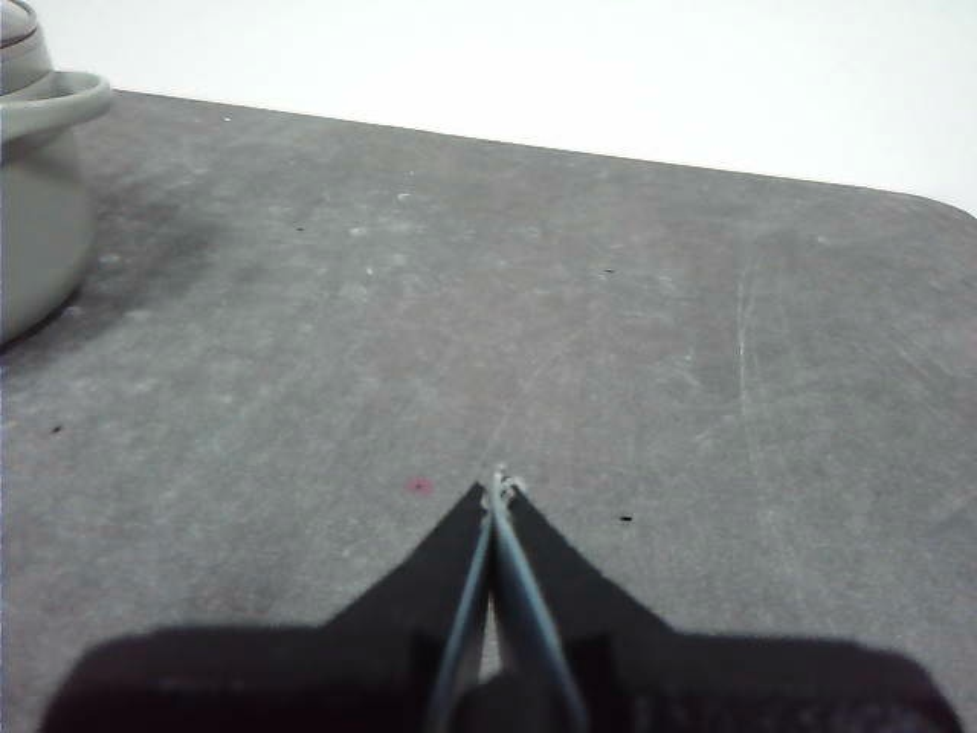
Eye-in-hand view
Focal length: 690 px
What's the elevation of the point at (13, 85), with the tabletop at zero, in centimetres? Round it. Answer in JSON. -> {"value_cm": 12}
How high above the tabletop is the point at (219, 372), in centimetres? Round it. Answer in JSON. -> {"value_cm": 0}
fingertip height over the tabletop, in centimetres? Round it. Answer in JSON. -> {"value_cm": 11}
